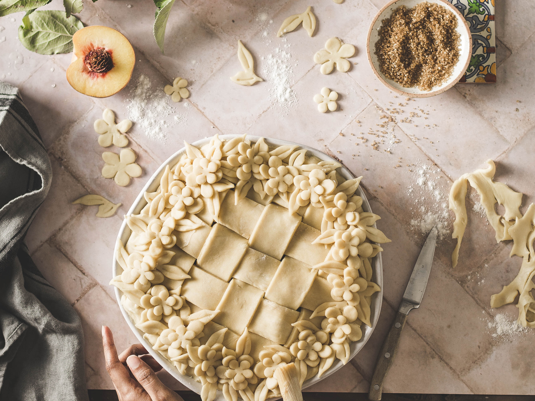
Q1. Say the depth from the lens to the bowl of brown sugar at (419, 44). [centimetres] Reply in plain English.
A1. The image puts the bowl of brown sugar at (419, 44) at a depth of 73.8 centimeters.

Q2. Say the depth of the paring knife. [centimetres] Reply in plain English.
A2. The image puts the paring knife at a depth of 75.0 centimeters.

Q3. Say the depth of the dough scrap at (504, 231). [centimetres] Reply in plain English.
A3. The image puts the dough scrap at (504, 231) at a depth of 76.9 centimeters.

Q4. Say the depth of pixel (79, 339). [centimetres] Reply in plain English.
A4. The image puts pixel (79, 339) at a depth of 76.3 centimeters.

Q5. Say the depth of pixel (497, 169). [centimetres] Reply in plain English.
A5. The image puts pixel (497, 169) at a depth of 78.0 centimeters.

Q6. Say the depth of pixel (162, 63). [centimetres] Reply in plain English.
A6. The image puts pixel (162, 63) at a depth of 79.5 centimeters.

